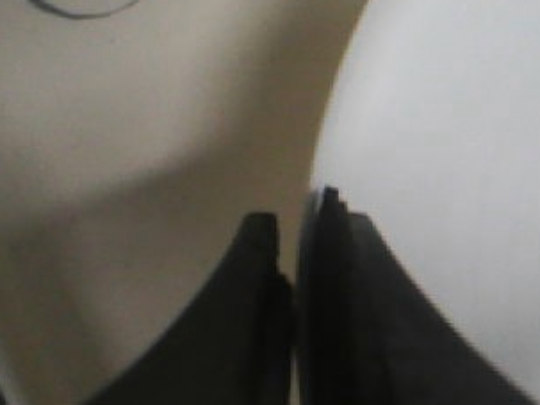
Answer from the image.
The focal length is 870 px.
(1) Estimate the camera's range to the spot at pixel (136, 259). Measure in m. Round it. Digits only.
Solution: 0.15
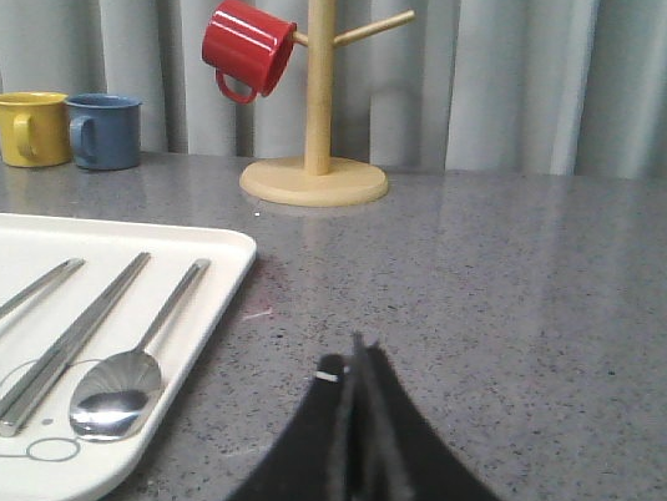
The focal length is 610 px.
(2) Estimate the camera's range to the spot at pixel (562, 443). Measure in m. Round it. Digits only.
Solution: 0.27
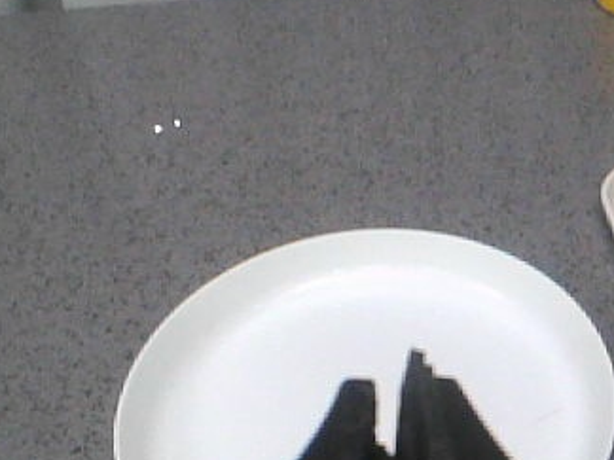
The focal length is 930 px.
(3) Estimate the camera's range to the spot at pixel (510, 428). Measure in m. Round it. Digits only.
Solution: 0.35
